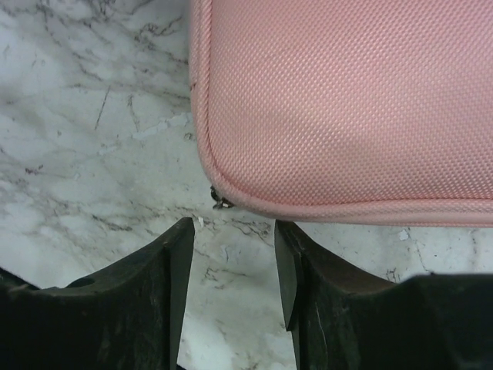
Robot, how far are your fingertips from the pink fabric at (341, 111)?

3.0in

